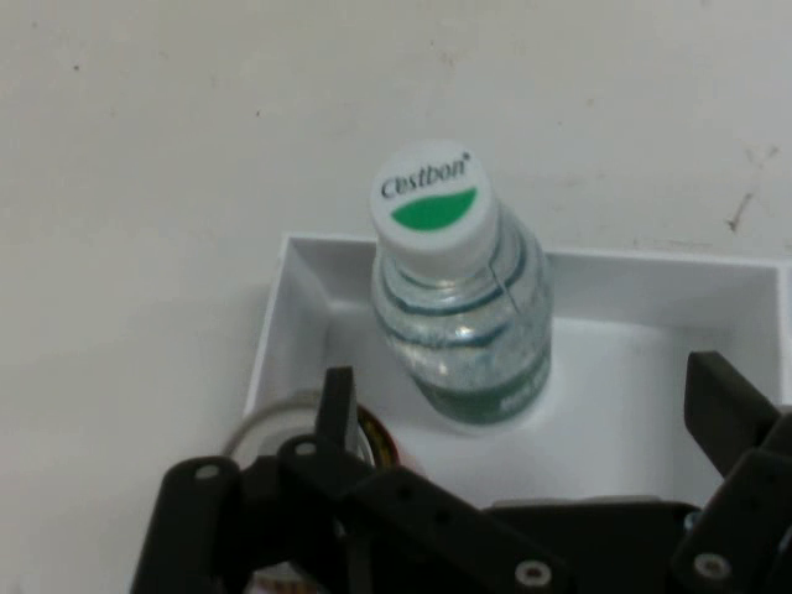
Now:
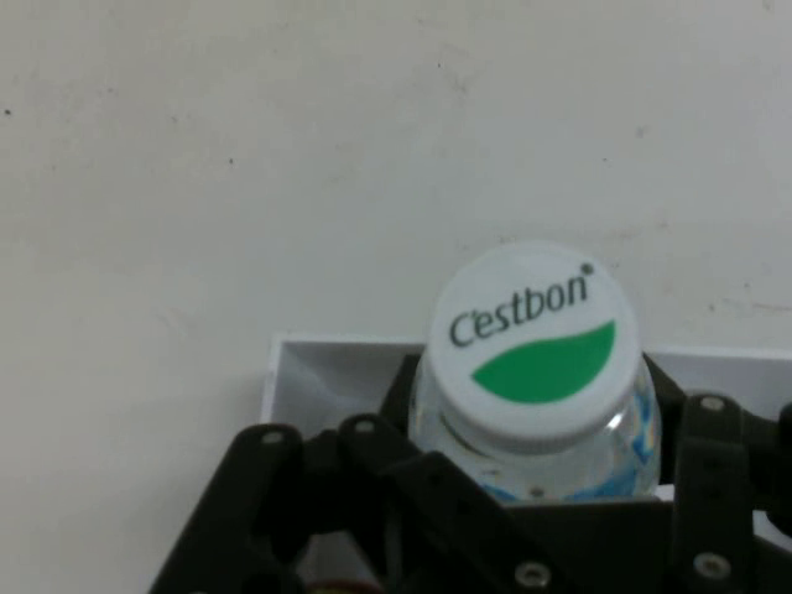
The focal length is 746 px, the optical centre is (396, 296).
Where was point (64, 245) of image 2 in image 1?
[120, 175]
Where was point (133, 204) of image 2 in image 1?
[176, 145]
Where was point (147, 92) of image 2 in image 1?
[191, 55]
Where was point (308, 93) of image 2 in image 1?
[324, 61]
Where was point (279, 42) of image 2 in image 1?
[302, 19]
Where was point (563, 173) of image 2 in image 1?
[526, 133]
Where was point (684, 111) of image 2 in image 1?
[629, 87]
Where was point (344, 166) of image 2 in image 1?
[350, 121]
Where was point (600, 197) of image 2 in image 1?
[555, 153]
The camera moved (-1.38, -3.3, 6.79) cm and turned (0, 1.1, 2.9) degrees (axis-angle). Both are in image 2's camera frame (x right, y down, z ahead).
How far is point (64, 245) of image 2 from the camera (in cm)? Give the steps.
Match in image 1: (120, 175)
Lens distortion: small
Corrected for the turn = (120, 175) rotated by (0, -1.1, -2.9) degrees = (98, 189)
Disparity in y = 189 - 245 = -56 px
Pixels from centre = 189 - 296 = -107 px
Depth = (focal length × move down - pixels from centre × move ahead) / disparity = (746 × (-3.3) - (-107) × 6.79) / (-56) = (-2461.8 - (-726.53)) / (-56) = -1735.27 / (-56) = 31.0 cm
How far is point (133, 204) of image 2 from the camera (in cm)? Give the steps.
Match in image 1: (176, 145)
Lens distortion: small
Corrected for the turn = (176, 145) rotated by (0, -1.1, -2.9) degrees = (153, 156)
Disparity in y = 156 - 204 = -48 px
Pixels from centre = 156 - 296 = -140 px
Depth = (focal length × move down - pixels from centre × move ahead) / disparity = (746 × (-3.3) - (-140) × 6.79) / (-48) = (-2461.8 - (-950.6)) / (-48) = -1511.2 / (-48) = 31.5 cm
